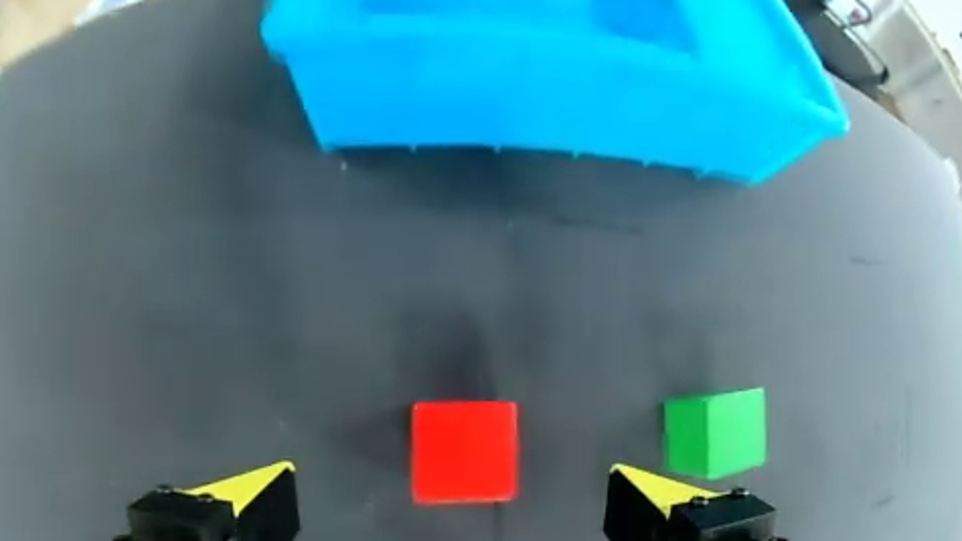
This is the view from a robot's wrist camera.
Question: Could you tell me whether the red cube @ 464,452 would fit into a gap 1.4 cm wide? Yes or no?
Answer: no

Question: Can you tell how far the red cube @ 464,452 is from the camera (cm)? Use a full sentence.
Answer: The camera sees the red cube @ 464,452 at a depth of 12 cm.

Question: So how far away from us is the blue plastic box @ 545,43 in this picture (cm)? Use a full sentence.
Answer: Seen from the camera, the blue plastic box @ 545,43 lies at a depth of 10 cm.

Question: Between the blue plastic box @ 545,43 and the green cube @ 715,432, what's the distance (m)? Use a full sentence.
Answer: distance from the blue plastic box @ 545,43 to the green cube @ 715,432 is roughly 0.14 m

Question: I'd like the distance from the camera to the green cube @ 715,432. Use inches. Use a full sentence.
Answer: The green cube @ 715,432 has a depth from the camera of 5 in.

